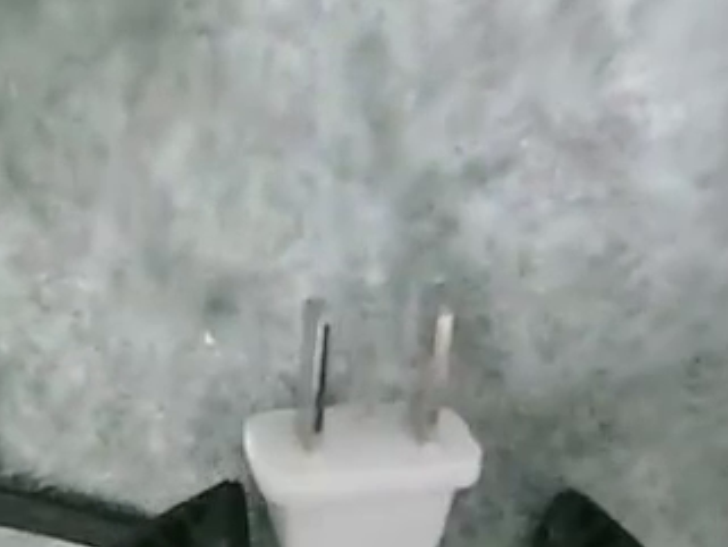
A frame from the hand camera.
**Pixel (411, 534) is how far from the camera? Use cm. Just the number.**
12.0

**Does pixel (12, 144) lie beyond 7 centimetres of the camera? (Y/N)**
Y

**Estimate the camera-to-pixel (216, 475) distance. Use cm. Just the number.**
12.6

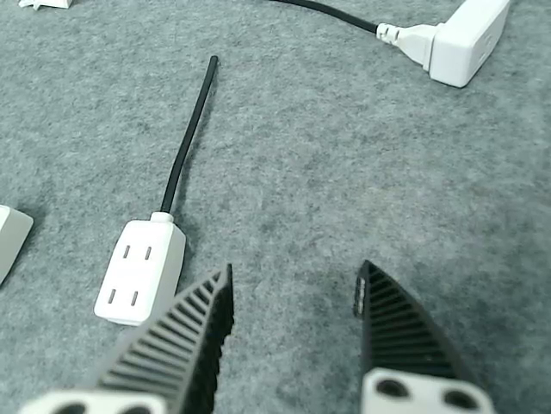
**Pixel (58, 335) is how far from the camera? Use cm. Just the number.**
17.8

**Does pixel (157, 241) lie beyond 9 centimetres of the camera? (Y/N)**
Y

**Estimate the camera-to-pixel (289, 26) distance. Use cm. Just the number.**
23.9

